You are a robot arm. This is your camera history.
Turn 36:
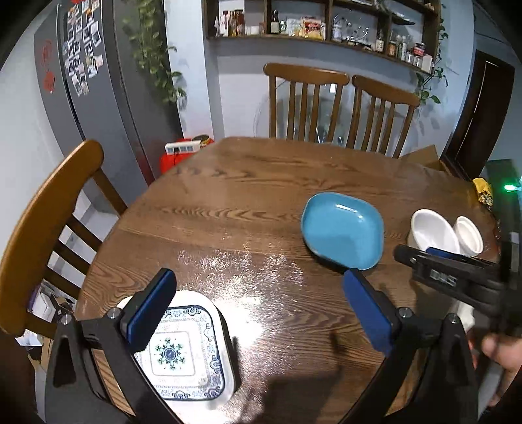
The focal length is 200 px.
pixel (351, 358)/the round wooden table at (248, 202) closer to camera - Pixel (351, 358).
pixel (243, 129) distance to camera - 131.3 cm.
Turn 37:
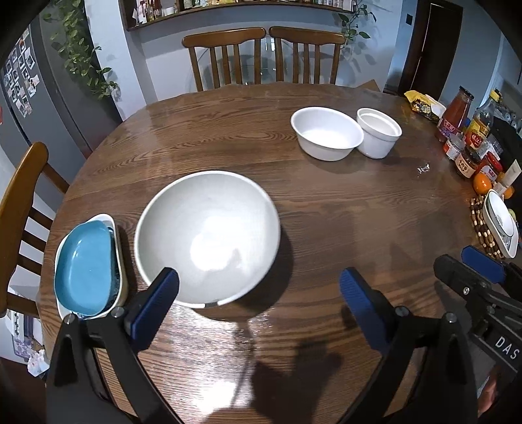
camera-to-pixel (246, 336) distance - 16.9 cm.
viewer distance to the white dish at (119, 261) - 18.4 cm.
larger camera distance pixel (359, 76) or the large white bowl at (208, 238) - Pixel (359, 76).
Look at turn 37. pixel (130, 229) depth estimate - 23.6 cm.
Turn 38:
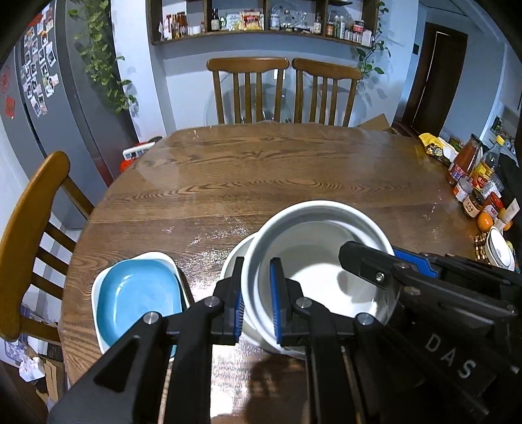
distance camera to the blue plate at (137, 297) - 20.7 cm.
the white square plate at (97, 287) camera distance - 19.4 cm.
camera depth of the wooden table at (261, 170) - 38.8 cm.
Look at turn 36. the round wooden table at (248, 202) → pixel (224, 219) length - 5.1 cm.
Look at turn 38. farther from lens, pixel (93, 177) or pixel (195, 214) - Pixel (93, 177).
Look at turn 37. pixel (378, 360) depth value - 14.2 cm.
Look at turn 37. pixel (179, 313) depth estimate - 18.0 cm.
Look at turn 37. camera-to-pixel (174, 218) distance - 19.9 cm.
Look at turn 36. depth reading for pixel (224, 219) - 31.4 cm.
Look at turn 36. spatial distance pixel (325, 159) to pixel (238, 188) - 21.3 cm.
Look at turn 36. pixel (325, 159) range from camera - 42.7 cm.
